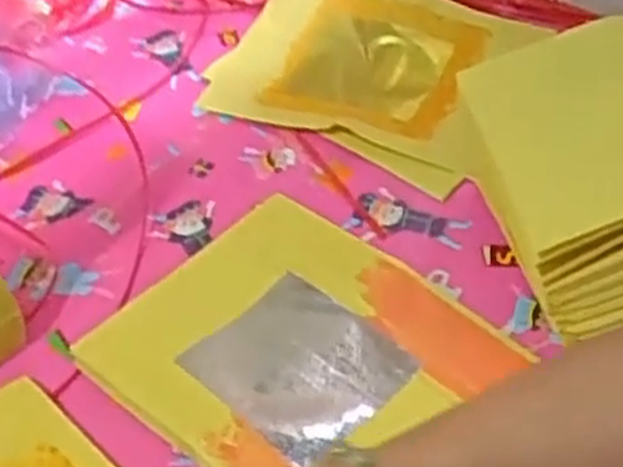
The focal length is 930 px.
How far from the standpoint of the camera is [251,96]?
68.5 centimetres

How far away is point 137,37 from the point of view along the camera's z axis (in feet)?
2.537

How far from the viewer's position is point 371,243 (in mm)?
570

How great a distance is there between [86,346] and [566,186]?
0.362 metres

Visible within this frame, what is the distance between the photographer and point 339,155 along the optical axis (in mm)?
634

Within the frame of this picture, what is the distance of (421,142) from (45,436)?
297 millimetres

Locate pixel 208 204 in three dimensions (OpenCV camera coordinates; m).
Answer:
(-0.067, -0.019, 0.624)

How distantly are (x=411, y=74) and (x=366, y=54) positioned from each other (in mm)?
43

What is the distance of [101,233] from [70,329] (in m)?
0.078

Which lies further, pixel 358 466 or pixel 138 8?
pixel 138 8

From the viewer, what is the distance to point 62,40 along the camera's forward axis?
0.766m

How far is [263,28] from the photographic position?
736 millimetres

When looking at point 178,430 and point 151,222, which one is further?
point 151,222

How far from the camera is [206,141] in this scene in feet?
2.186

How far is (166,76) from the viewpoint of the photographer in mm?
731

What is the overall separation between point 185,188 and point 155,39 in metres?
0.189

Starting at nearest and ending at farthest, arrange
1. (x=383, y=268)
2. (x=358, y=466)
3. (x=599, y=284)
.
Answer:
(x=358, y=466)
(x=599, y=284)
(x=383, y=268)

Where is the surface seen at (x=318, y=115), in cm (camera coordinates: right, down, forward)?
(0.5, -8.2, 65.3)

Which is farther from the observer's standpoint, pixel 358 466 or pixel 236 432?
pixel 236 432

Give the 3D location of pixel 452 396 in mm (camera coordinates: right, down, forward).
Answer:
(73, 85, 481)

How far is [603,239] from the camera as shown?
1.467 ft

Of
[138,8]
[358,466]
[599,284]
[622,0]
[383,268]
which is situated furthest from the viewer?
[138,8]

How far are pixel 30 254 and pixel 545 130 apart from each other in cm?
34.8
